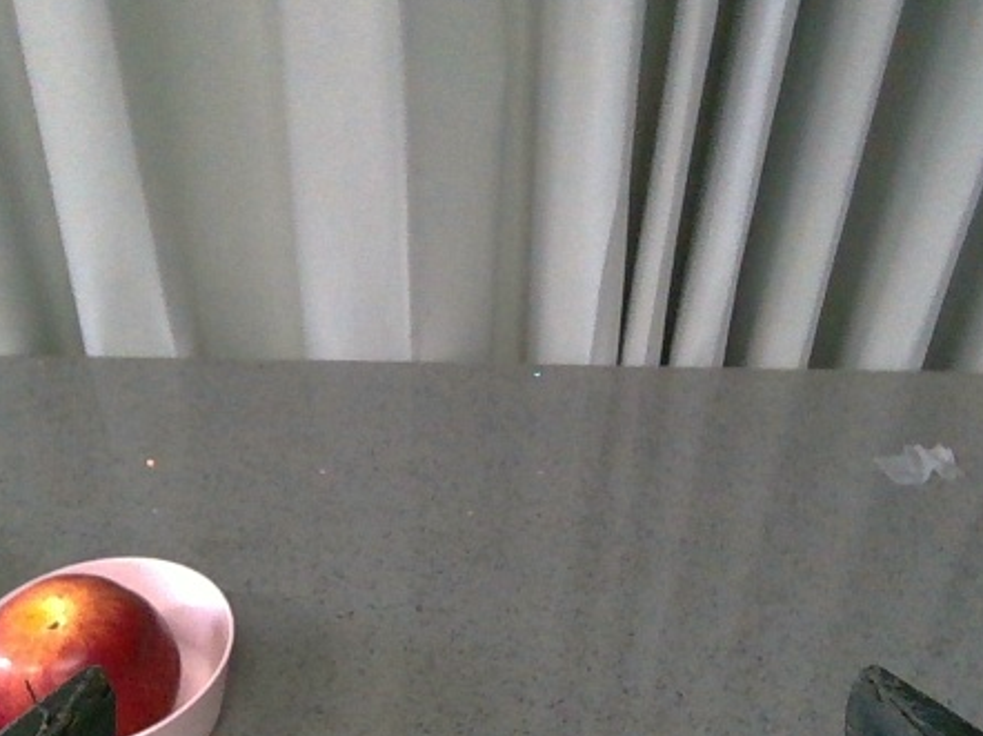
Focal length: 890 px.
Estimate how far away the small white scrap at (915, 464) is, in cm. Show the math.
True size ≈ 5.5 cm
Edges: (877, 464), (957, 464)
Size in pixels = 957 − 877 = 80 px
Depth = focal length × true size ÷ size in pixels = 890 × 5.5 ÷ 80 = 61.2 cm
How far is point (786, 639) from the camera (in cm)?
45.0
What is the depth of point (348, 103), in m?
0.619
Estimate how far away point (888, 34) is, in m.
0.556
